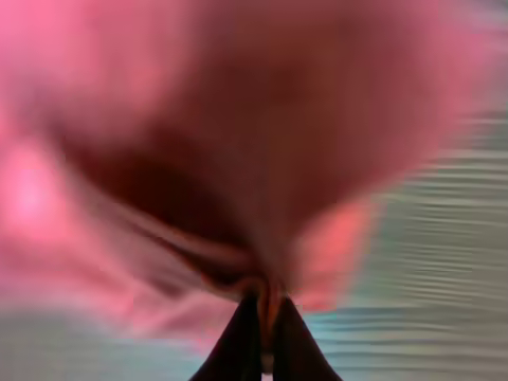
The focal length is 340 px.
What's the left-right separation from the fingertips to the red cloth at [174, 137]? (Unit: centimeters) Answer: left 3.8
The red cloth relative to the end effector axis, up/down, as seen from the wrist camera? (Unit: centimeters) Answer: up 3.2
From where this photo was taken, how far away is the red cloth? (Unit: centimeters) Digits only. Answer: 14.2
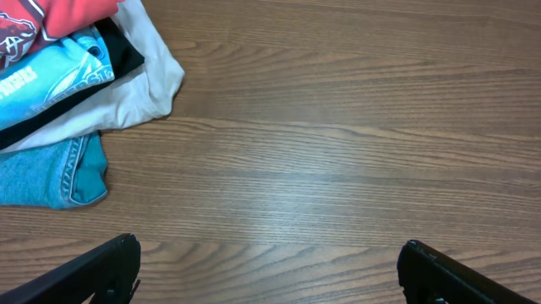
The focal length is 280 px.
What's the left-right separation from the fingertips to the cloth at [51, 176]? (Unit: centimeters) Answer: left 24.5
From where this photo was taken, how far away is the cloth at [51, 176]? (Unit: centimeters) Digits only. Answer: 30.4
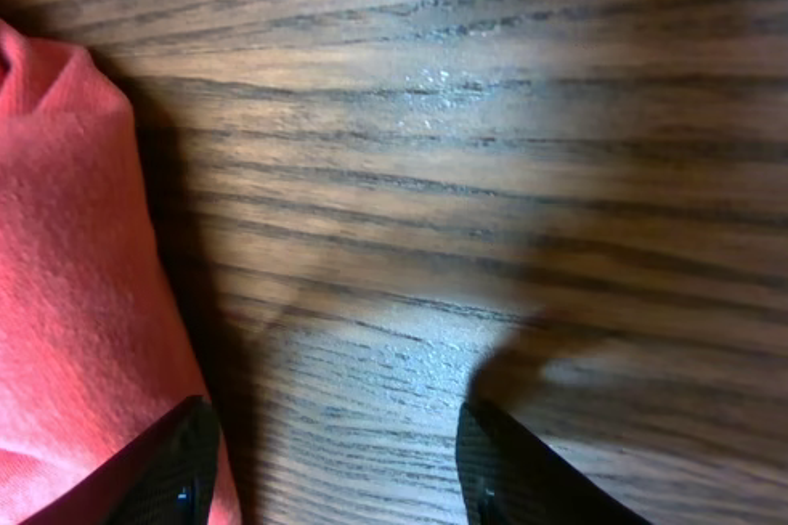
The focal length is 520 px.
What's the left-right separation from the fingertips to the cloth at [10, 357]? (Unit: centimeters) Answer: left 5.8
From where this photo was taken, how far away is the cloth? (Unit: centimeters) Digits only. Answer: 9.2
